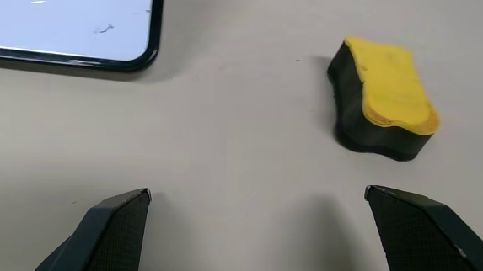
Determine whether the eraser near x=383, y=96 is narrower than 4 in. Yep.
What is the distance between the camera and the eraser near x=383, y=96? 0.130 m.
